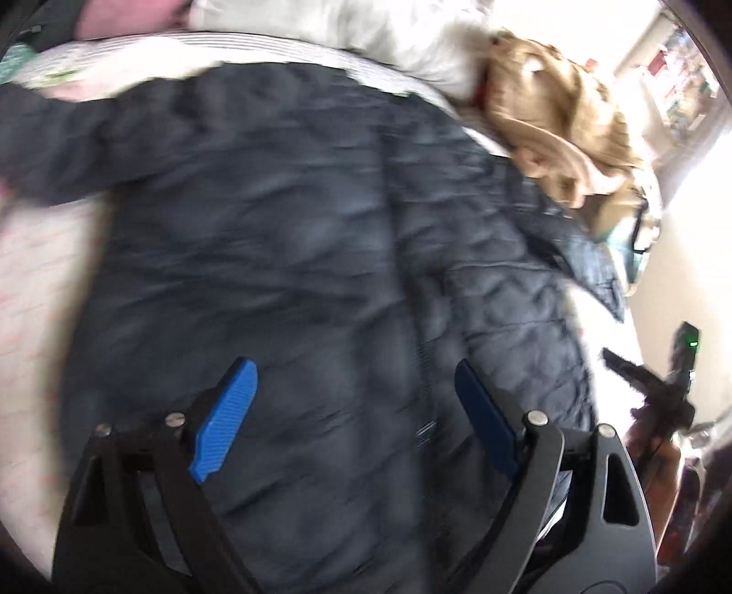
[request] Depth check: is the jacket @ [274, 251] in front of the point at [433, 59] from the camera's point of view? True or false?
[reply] true
